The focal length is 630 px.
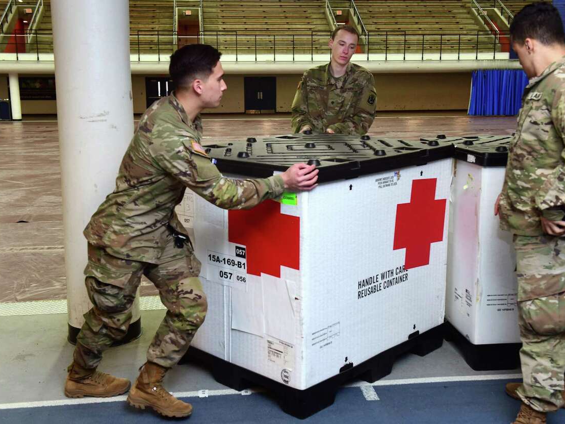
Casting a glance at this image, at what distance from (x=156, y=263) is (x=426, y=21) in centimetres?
2742

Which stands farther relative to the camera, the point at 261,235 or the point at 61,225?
the point at 61,225

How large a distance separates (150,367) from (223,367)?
40 cm

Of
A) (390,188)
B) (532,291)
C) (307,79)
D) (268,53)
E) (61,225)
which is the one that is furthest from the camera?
(268,53)

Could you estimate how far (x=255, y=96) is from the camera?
25831 mm

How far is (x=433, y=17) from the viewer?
28018 mm

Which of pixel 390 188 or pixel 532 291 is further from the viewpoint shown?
pixel 390 188

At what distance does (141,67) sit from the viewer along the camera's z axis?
874 inches

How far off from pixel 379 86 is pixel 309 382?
81.7 feet

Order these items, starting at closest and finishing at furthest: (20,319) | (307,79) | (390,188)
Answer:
1. (390,188)
2. (20,319)
3. (307,79)

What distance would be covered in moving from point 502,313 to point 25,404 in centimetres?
231

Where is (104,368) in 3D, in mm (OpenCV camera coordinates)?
(-917, 808, 3243)

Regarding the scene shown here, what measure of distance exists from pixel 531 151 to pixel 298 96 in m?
2.57

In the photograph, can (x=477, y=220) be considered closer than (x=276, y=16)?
Yes

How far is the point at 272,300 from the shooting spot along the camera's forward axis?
107 inches

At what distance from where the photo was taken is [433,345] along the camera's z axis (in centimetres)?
341

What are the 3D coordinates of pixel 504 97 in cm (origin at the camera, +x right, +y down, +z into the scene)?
(830, -428, 2334)

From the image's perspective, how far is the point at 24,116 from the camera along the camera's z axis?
2477 cm

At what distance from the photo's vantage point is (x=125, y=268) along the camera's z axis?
103 inches

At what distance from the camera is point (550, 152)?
7.84 ft

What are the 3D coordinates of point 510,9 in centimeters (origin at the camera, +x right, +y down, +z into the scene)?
(1002, -889, 2741)

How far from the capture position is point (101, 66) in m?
3.27

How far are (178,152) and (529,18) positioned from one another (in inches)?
56.8
